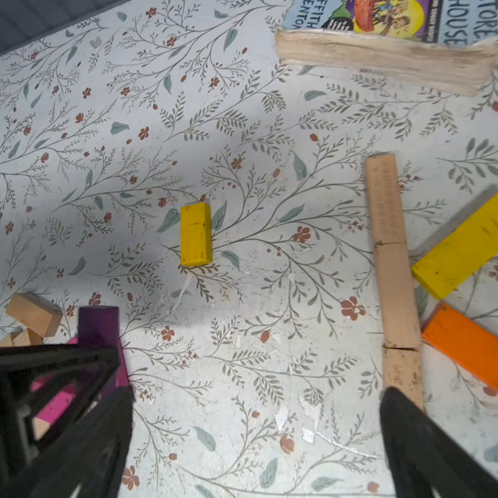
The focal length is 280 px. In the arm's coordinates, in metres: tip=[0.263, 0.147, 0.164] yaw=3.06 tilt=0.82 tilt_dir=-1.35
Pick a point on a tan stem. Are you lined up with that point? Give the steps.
Tan stem: pixel (391, 277)
Going straight down, the gripper lands at: (314, 366)
Offset right in the picture ≈ 0.066 m
Offset up in the picture ≈ 0.066 m
Picture right, in the arm's axes = (cos(yaw), sin(yaw)) = (cos(3.06), sin(3.06)) = (-0.997, 0.082)
Picture up, in the arm's axes = (-sin(yaw), cos(yaw)) = (-0.082, -0.997)
Move = offset right × picture right + offset up × picture up = 0.066 × (-0.997, 0.082) + 0.066 × (-0.082, -0.997) = (-0.071, -0.060) m
Goal = tip + move = (0.263, 0.147) + (-0.071, -0.060) = (0.192, 0.087) m
Length of the move = √((-0.071)² + (-0.060)²) = 0.093 m
Lined up (within 0.02 m)? 0.093 ≥ 0.02, so no
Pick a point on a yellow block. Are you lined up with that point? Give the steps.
Yellow block: pixel (477, 241)
Going straight down, the gripper lands at: (314, 366)
Offset right in the picture ≈ 0.127 m
Offset up in the picture ≈ 0.087 m
Picture right, in the arm's axes = (cos(yaw), sin(yaw)) = (cos(3.06), sin(3.06)) = (-0.997, 0.082)
Picture up, in the arm's axes = (-sin(yaw), cos(yaw)) = (-0.082, -0.997)
Move = offset right × picture right + offset up × picture up = 0.127 × (-0.997, 0.082) + 0.087 × (-0.082, -0.997) = (-0.134, -0.076) m
Goal = tip + move = (0.263, 0.147) + (-0.134, -0.076) = (0.129, 0.071) m
Length of the move = √((-0.134)² + (-0.076)²) = 0.154 m
Lined up (within 0.02 m)? 0.154 ≥ 0.02, so no
